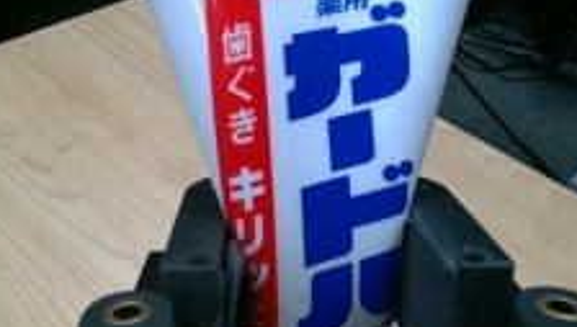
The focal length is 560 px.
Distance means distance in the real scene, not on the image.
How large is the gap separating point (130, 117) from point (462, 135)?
0.789 ft

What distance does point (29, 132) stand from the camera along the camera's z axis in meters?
0.380

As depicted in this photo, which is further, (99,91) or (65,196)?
(99,91)

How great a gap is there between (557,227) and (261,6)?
0.333 m

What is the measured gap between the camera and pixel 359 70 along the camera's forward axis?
76mm

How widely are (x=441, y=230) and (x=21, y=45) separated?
1.527ft

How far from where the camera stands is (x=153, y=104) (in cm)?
41.5

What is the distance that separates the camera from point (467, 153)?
39.7cm

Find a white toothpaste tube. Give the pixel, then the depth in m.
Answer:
[328,114], 0.077 m

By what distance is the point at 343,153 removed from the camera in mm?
79

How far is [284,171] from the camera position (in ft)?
0.258

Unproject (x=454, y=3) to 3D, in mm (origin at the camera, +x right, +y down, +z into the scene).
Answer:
(22, -21, 76)

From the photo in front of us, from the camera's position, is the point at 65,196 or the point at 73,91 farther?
the point at 73,91

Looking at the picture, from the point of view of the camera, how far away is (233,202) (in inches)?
3.14

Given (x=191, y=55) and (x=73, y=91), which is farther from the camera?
(x=73, y=91)

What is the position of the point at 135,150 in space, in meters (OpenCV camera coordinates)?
(-0.104, -0.009, 0.376)

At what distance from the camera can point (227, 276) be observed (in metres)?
0.076
